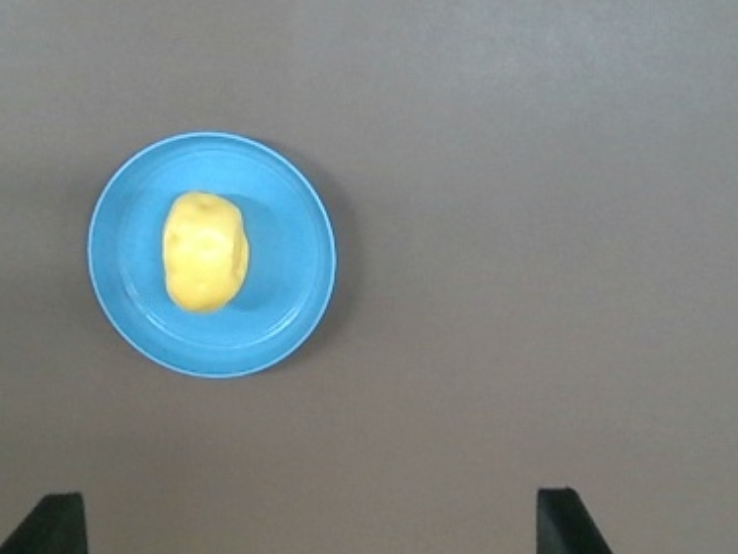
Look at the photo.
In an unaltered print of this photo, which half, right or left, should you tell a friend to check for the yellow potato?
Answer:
Left
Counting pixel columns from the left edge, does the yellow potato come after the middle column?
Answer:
No
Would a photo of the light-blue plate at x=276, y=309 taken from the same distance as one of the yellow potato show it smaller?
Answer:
No
